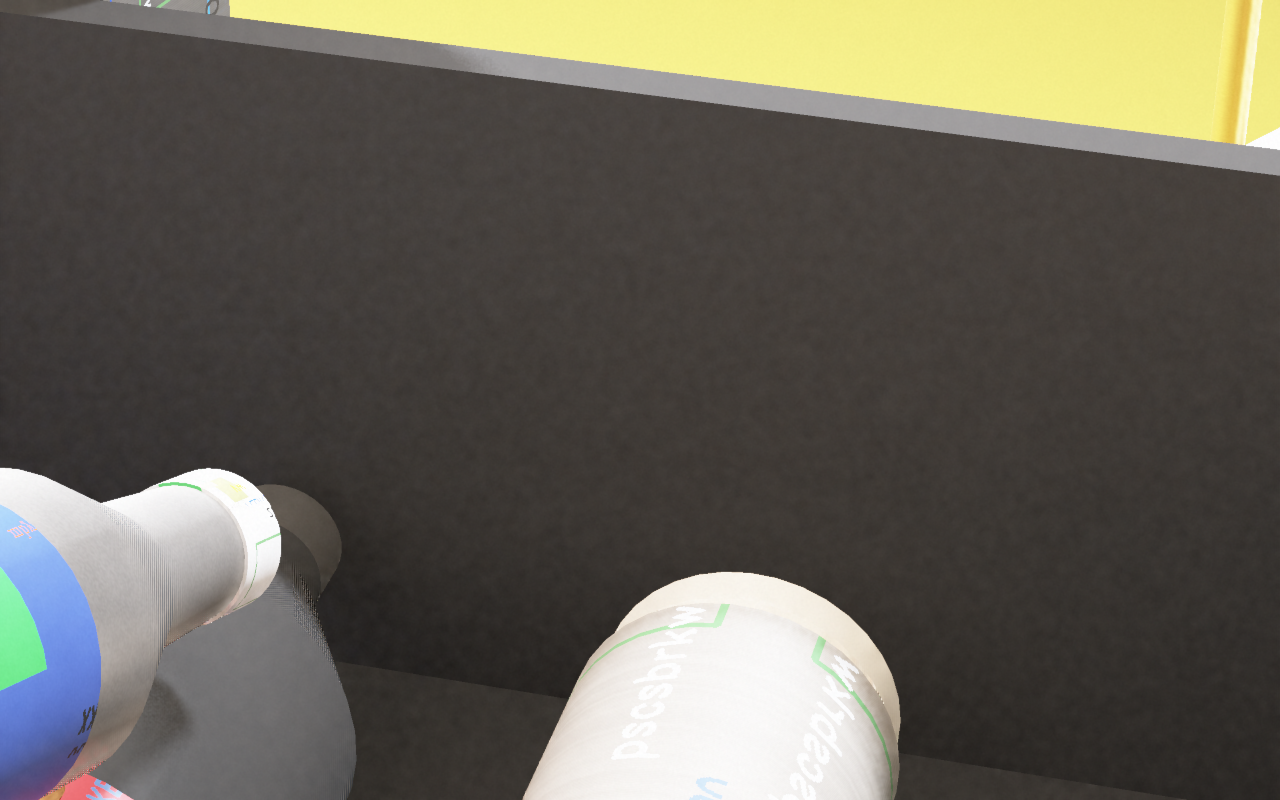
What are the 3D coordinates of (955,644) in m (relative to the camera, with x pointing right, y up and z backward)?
(0.075, -0.058, -0.849)

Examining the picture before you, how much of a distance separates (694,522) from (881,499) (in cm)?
4.7

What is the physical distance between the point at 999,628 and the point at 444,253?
15.8 cm

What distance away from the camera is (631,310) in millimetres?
826

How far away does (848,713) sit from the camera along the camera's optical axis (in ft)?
2.53

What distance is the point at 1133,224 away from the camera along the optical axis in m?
0.78

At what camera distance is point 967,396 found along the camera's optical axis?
2.674 ft

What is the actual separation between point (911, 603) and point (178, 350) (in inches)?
7.34

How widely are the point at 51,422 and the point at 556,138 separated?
0.16m

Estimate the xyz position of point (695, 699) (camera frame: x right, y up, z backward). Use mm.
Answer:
(12, -63, -753)

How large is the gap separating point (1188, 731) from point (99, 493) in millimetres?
273

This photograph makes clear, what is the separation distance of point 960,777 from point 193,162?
0.770 ft

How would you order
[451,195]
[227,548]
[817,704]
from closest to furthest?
[227,548] < [817,704] < [451,195]

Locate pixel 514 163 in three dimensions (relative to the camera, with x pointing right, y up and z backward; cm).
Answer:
(-2.9, 5.4, -81.4)

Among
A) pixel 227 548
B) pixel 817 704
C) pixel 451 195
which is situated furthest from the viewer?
pixel 451 195

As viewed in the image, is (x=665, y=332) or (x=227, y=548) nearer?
(x=227, y=548)

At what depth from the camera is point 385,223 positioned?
830 mm

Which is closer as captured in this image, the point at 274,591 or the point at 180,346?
the point at 274,591

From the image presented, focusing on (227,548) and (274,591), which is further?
(274,591)

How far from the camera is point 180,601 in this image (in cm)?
68.3

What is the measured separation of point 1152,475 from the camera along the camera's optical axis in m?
0.81

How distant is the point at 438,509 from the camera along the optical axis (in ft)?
2.84

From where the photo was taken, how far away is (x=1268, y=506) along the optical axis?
81.0 centimetres
